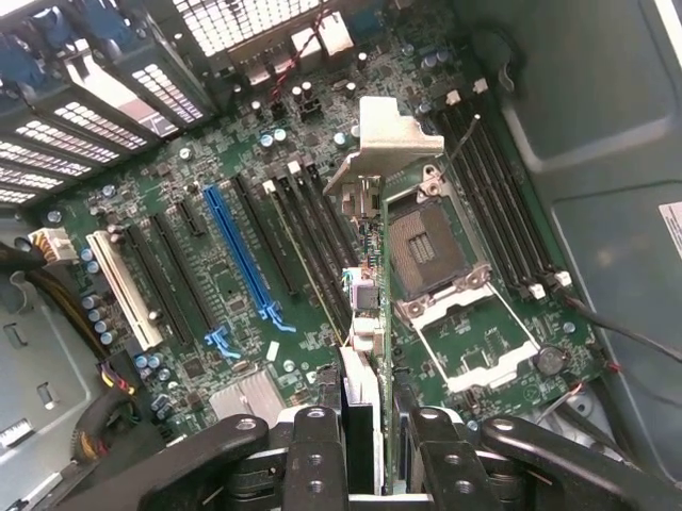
[request] Estimate the camera's range to the point at (131, 200).
[reply] 28.9 cm
[request] Any idea how far the open CPU socket located at (429, 247) is from the point at (79, 372)? Answer "n/a" if you can't see it.
[reply] 24.6 cm
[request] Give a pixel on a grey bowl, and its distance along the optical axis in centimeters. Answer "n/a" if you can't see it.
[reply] n/a
